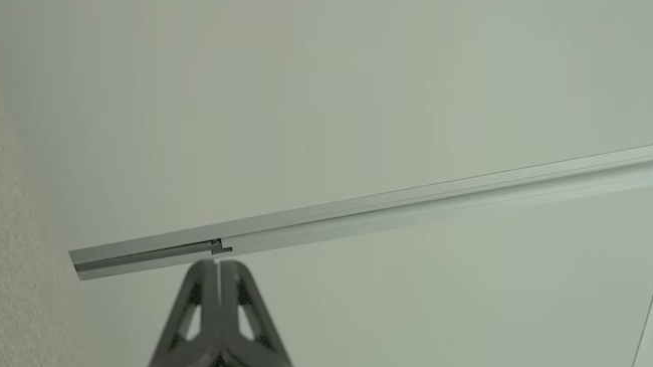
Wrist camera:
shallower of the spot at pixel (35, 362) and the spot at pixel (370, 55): the spot at pixel (35, 362)
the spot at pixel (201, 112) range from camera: 47cm
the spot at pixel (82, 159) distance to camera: 49cm
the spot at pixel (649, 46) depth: 49cm
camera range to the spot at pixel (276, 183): 52cm
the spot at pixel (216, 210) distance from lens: 52cm
